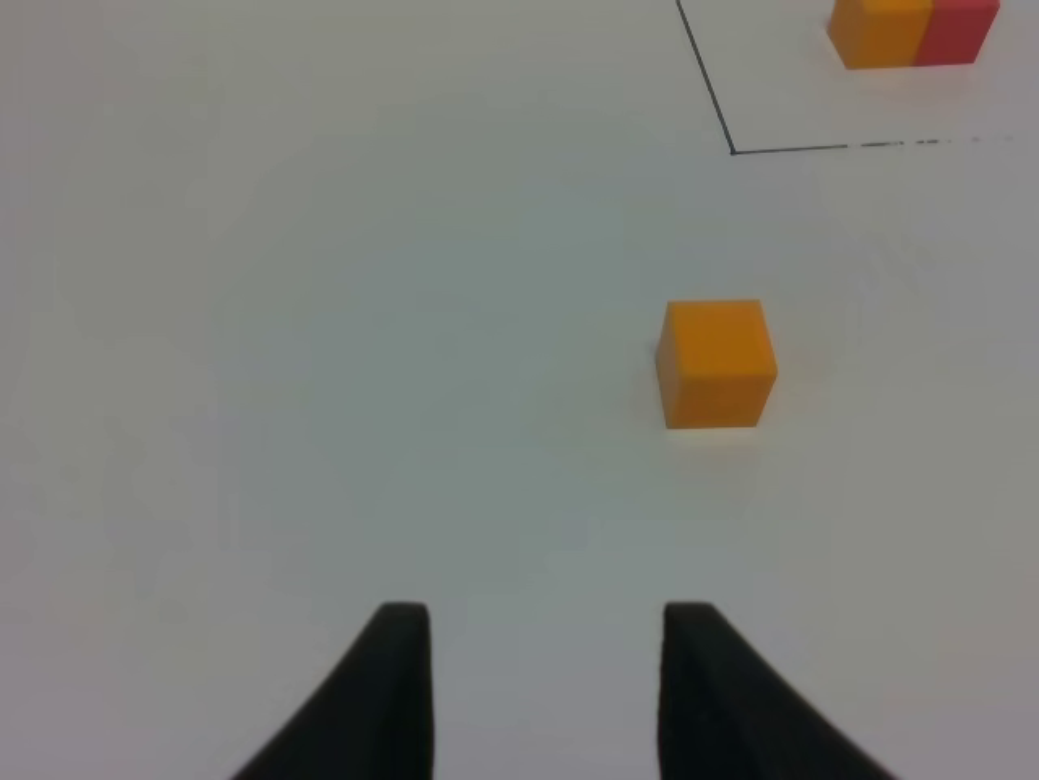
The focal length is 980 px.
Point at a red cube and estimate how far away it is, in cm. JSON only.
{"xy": [953, 25], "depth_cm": 54.5}
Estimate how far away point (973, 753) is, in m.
0.320
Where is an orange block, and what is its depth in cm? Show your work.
Position in the image: (716, 361)
Opposite edges: (714, 301), (718, 426)
Size in the image = √((718 − 714)² + (426 − 301)²) = 125 px
Physical size ≈ 5.0 cm
Distance = focal length × physical size ÷ size in the image = 980 × 5.0 ÷ 125 = 39.2 cm
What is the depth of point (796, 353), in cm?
42.5
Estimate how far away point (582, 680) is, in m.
0.330
